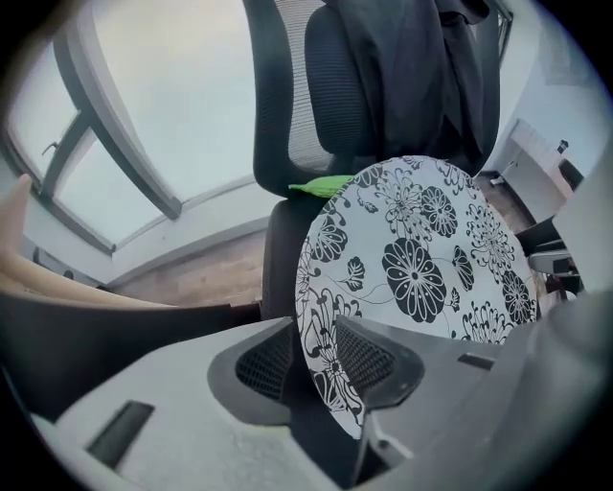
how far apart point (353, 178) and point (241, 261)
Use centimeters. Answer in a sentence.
Point (241, 261) lies at a distance from point (353, 178) of about 64.8 centimeters.
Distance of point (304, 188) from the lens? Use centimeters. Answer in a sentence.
Point (304, 188) has a depth from the camera of 22.3 centimeters.
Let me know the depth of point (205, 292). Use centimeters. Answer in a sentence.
The distance between the lens and point (205, 292) is 60.9 centimeters.
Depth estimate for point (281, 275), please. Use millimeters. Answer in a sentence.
The depth of point (281, 275) is 161 millimeters.
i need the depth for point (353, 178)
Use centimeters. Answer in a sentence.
The estimated depth of point (353, 178) from the camera is 18.0 centimeters.
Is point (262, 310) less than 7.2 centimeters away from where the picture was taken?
No
